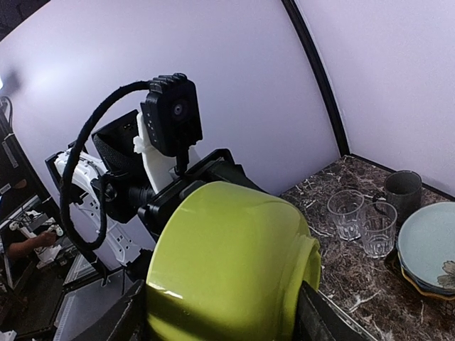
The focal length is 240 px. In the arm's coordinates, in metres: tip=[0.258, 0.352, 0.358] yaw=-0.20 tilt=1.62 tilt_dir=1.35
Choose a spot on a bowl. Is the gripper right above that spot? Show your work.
Bowl: at (227, 270)
Spot straight below the gripper: (221, 294)
Error right in the image ≈ 0.010 m
Error up in the image ≈ -0.004 m
Image right, in the arm's axes = (cos(yaw), sin(yaw)) = (cos(-0.20), sin(-0.20)) = (0.980, -0.199)
Image up, in the arm's axes = (-sin(yaw), cos(yaw)) = (0.199, 0.980)
Move = error right × image right + error up × image up = 0.010 × (0.980, -0.199) + (-0.004) × (0.199, 0.980) = (0.009, -0.006) m
Target = tip + move = (0.258, 0.352) + (0.009, -0.006) = (0.267, 0.346) m
Length of the move = √(0.009² + (-0.006)²) = 0.011 m
Lined up (within 0.02 m)? 0.011 < 0.02, so yes
